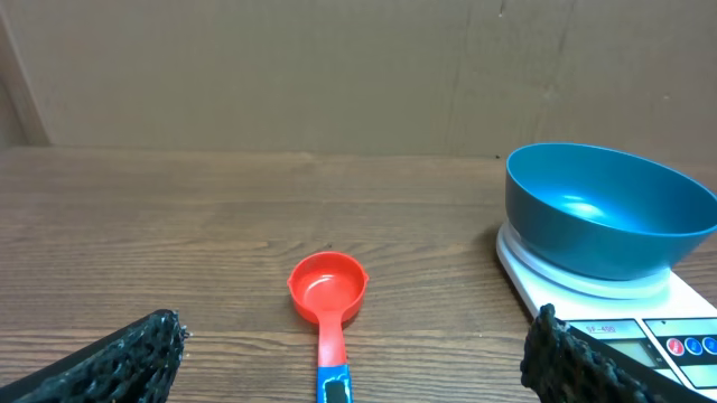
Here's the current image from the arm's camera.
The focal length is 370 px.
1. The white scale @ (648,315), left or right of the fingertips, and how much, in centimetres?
I'd say 23.6 centimetres right.
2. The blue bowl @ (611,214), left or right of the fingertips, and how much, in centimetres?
I'd say 26.6 centimetres right.
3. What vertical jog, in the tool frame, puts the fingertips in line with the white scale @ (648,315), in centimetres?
It's 14.1 centimetres down in the gripper's frame.
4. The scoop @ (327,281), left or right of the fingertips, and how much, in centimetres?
I'd say 2.9 centimetres left.
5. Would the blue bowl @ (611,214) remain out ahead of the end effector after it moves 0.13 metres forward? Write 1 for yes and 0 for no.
1
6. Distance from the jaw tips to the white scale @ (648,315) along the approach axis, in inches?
The white scale @ (648,315) is 6.1 inches ahead.
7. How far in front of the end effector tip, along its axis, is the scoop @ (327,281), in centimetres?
It's 19.5 centimetres.
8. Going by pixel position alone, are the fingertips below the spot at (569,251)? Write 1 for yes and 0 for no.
1.
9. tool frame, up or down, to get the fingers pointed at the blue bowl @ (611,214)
Move the gripper down.
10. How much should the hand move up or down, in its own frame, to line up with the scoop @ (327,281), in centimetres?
Move the gripper 13.8 centimetres down.
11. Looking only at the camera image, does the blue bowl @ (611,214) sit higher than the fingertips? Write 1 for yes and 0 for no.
1.
